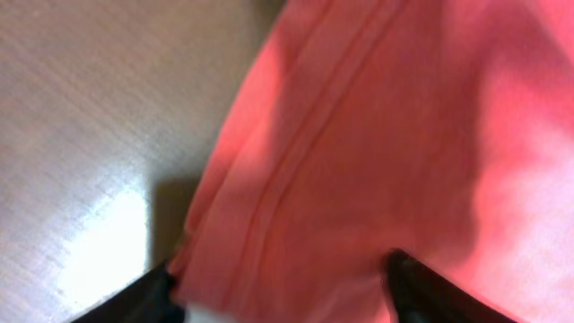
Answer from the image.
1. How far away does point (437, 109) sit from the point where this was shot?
Roughly 10.2cm
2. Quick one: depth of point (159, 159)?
Roughly 9.3cm
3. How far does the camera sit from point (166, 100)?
Roughly 9.1cm
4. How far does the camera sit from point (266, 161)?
Roughly 9.4cm
